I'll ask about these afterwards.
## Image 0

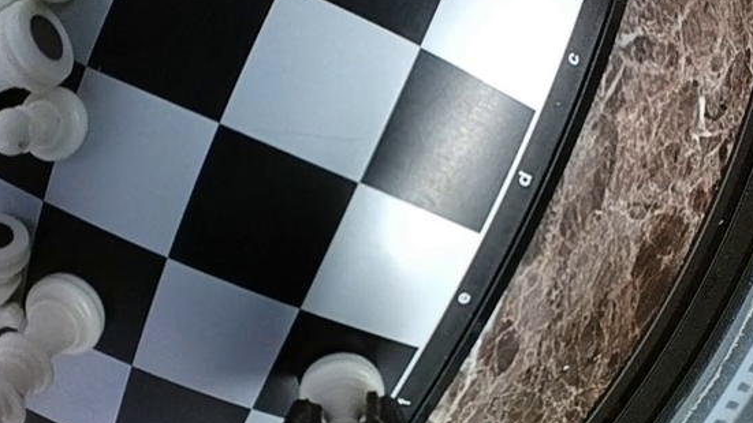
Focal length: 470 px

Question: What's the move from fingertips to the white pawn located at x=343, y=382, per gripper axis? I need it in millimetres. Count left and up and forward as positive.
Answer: 0, 5, 6

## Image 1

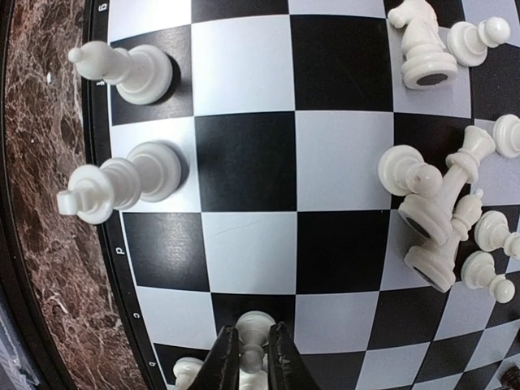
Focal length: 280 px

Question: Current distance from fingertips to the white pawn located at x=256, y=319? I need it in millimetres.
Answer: 8

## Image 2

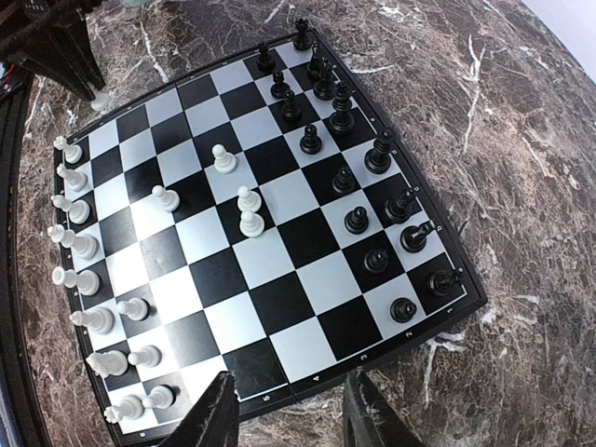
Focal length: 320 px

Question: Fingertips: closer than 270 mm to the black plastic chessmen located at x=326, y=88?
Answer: yes

